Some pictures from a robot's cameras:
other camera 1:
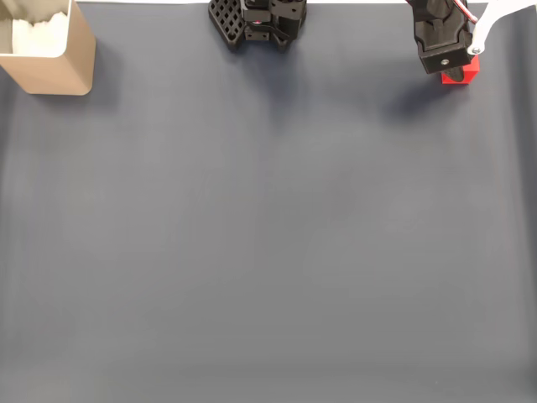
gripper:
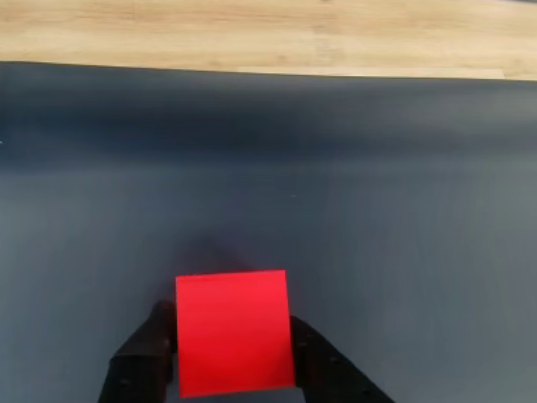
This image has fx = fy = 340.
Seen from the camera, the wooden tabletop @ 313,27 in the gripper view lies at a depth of 45 inches.
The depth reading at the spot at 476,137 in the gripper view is 6 inches.
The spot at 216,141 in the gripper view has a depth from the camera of 5 inches.
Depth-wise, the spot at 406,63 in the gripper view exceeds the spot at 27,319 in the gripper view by 43 inches.
